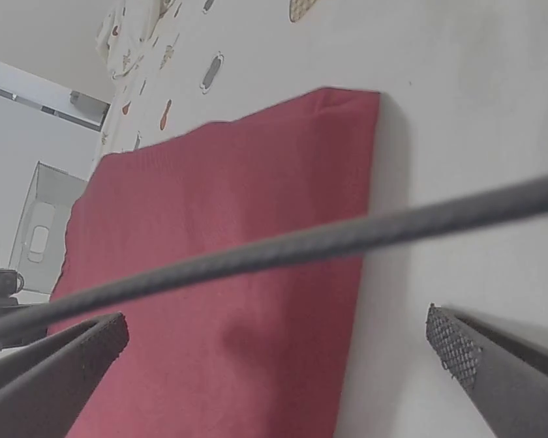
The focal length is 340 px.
Out of pixel (142, 53) and pixel (409, 370), which one is the farther away?

Looks like pixel (142, 53).

depth of pixel (226, 94) relative to pixel (304, 437), how much more

16.2 cm behind.

Now find how far pixel (142, 53) is from pixel (409, 370).

About 109.1 cm, straight-line.

Which is nearer to us in this shot, pixel (280, 184) or pixel (362, 4)?

Going with pixel (280, 184).

Tell me the distance between pixel (362, 4) and pixel (546, 10).

About 9.8 cm, straight-line.

what depth is pixel (546, 10) at

Pixel (546, 10) sits about 7.4 cm away.

For the log: distance between pixel (280, 184) and pixel (304, 437)?

It comes to 8.6 cm.

